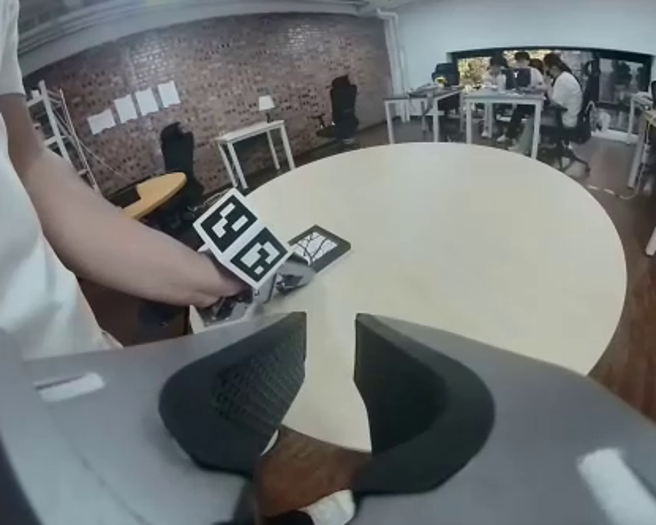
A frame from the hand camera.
Q1. Which is nearer in depth, pixel (492, 117) or pixel (124, 165)?
Options: pixel (124, 165) | pixel (492, 117)
A1. pixel (124, 165)

Q2. Is pixel (244, 70) more distant from the camera than 20 ft?
Options: No | Yes
A2. No

Q3. If you measured from the camera, would pixel (149, 16) or pixel (334, 372) be closer?
Options: pixel (149, 16) | pixel (334, 372)
A3. pixel (334, 372)

Q4. Kindly provide the distance between pixel (149, 16) and pixel (334, 372).
Options: 11.0 ft | 16.9 ft
A4. 11.0 ft

Q5. Which is farther from the spot the photo was taken from, pixel (215, 100) or pixel (245, 223)?
Options: pixel (215, 100) | pixel (245, 223)
A5. pixel (215, 100)

Q6. Kindly provide the distance between pixel (124, 165) and pixel (215, 100).
Options: 4.2 ft | 2.6 ft
A6. 4.2 ft

